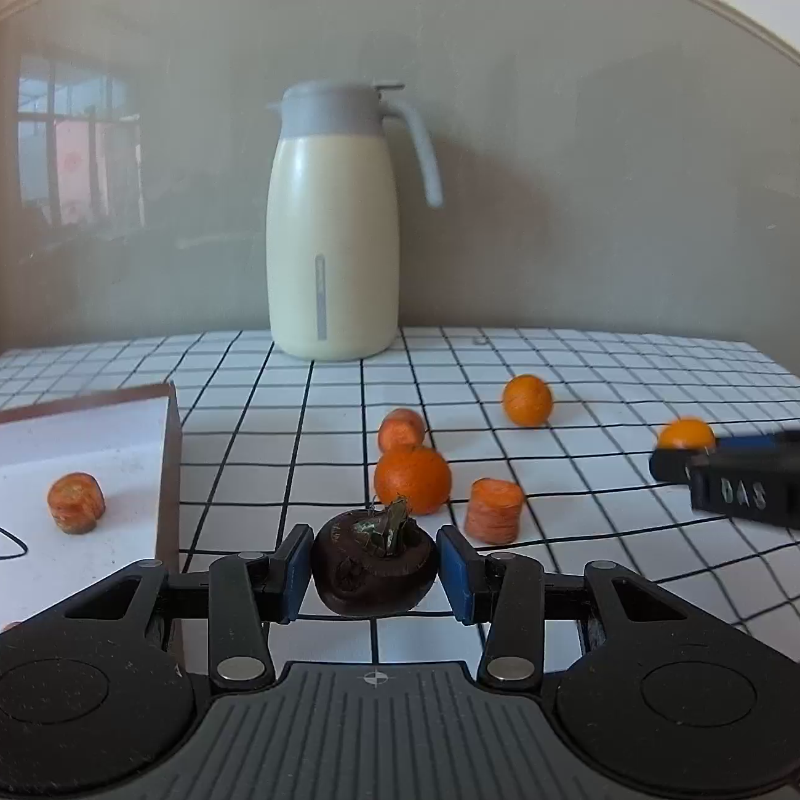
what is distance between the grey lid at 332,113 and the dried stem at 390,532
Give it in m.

around 0.376m

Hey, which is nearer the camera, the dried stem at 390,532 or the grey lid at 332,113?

the dried stem

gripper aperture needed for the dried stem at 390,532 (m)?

around 0.015m

